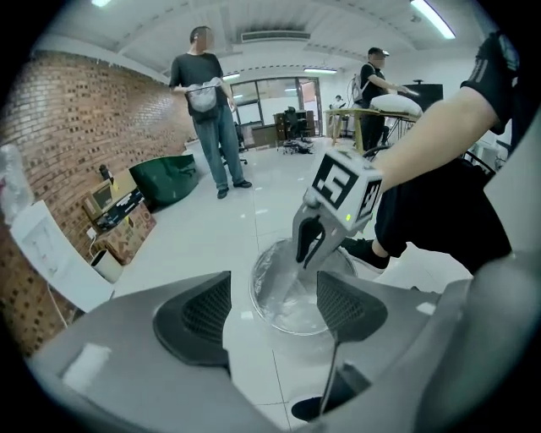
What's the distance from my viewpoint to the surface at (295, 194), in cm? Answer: 116.3 centimetres, roughly.
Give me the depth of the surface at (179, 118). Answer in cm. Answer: Looks like 229.6 centimetres.
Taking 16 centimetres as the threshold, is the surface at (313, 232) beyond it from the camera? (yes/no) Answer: yes
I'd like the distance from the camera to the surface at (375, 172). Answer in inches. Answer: 4.7 inches or so.
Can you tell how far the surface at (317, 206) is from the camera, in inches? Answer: I'd say 7.5 inches.
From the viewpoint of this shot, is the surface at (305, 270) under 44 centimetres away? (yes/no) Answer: yes
